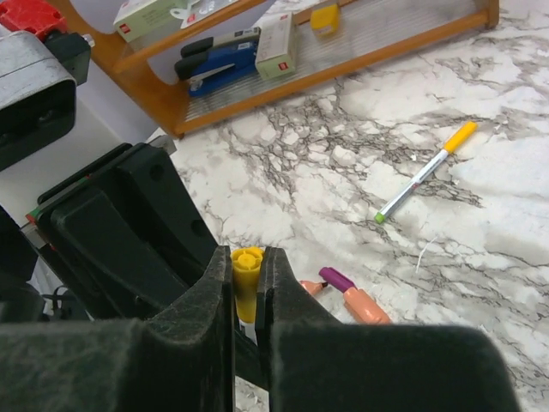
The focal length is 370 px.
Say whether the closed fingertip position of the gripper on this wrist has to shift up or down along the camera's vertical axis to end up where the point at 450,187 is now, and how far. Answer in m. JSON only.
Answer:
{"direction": "up", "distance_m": 0.038}

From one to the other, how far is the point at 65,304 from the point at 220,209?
10.77 inches

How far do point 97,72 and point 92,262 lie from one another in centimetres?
58.7

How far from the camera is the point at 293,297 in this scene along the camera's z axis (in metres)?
0.09

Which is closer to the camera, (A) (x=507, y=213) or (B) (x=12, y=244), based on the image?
(B) (x=12, y=244)

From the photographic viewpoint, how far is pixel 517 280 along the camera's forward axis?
0.31 meters

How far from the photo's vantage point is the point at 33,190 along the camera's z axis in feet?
0.49

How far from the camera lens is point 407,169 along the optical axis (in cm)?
40.7

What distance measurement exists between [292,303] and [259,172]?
1.407 ft

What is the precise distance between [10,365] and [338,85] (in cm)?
54.3

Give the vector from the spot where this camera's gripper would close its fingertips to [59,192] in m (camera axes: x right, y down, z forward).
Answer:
(-0.082, -0.025, 0.006)

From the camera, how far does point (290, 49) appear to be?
1.845ft

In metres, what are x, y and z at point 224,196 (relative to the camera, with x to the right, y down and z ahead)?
(-0.070, -0.014, 0.518)

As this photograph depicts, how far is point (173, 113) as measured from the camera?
2.065ft

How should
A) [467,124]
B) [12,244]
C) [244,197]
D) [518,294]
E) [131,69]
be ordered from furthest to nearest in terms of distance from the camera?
1. [131,69]
2. [244,197]
3. [467,124]
4. [518,294]
5. [12,244]

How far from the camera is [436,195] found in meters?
0.38

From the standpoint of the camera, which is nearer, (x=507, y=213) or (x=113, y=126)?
(x=507, y=213)

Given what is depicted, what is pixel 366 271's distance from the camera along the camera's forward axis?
14.54 inches

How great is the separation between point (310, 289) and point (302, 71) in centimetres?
34.2

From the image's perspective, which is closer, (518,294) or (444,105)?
(518,294)

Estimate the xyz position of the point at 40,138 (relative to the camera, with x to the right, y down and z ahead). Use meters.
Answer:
(-0.091, -0.026, 0.143)

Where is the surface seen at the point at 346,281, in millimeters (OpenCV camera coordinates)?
(71, 73, 364)

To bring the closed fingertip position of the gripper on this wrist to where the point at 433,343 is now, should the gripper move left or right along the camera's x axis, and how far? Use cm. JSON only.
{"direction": "right", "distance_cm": 2.3}

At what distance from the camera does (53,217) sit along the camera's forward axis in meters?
0.14

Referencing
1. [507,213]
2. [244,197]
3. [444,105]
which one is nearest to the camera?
[507,213]

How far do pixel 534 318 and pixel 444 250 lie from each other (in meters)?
0.09

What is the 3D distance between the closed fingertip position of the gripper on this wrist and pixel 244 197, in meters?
0.35
